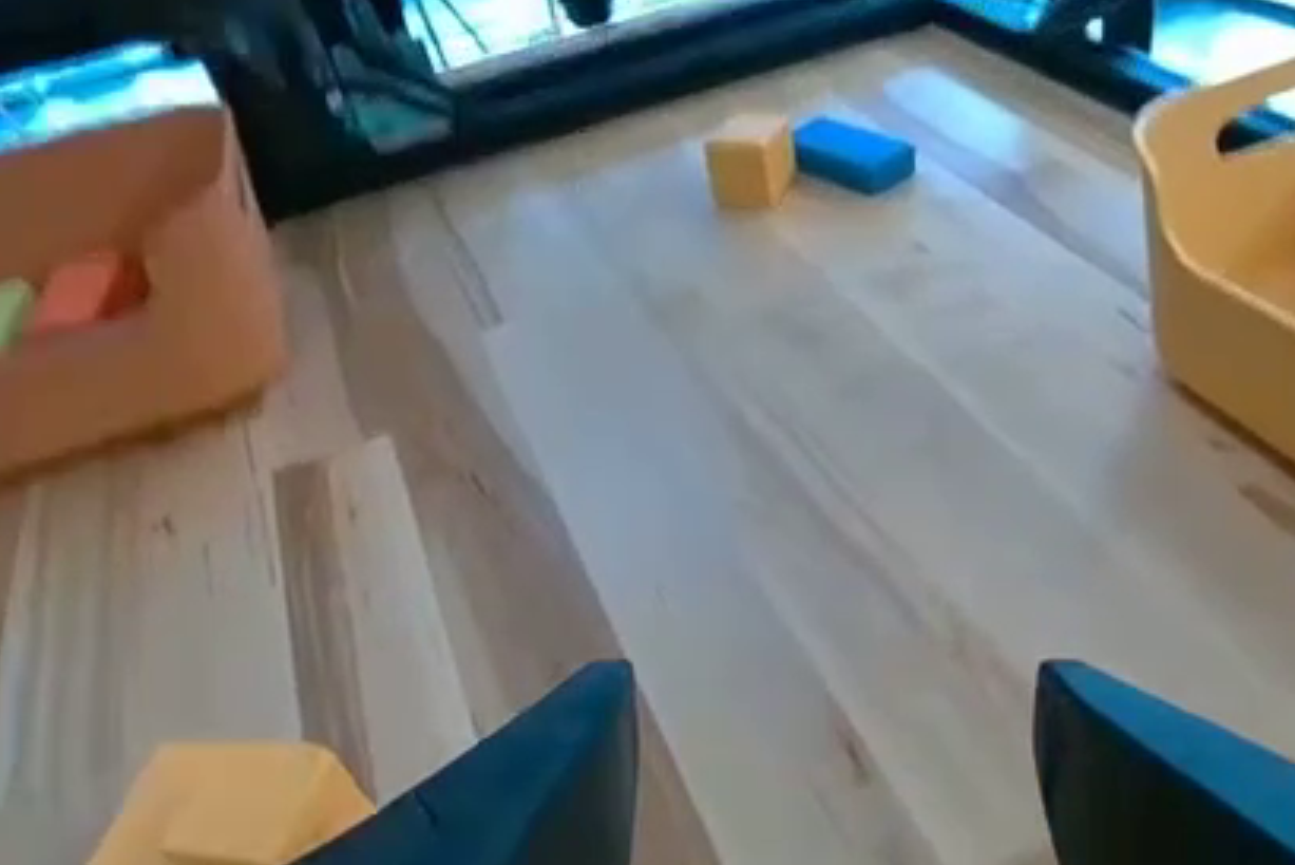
If the tan-orange block @ (x=748, y=153) were pushed straight away from the red block @ (x=93, y=286), which way would it move from the camera's view, left or right?
right

If the tan-orange block @ (x=748, y=153) tows the red block @ (x=93, y=286) behind it, which way is the pair heading in the image, right or left?
right

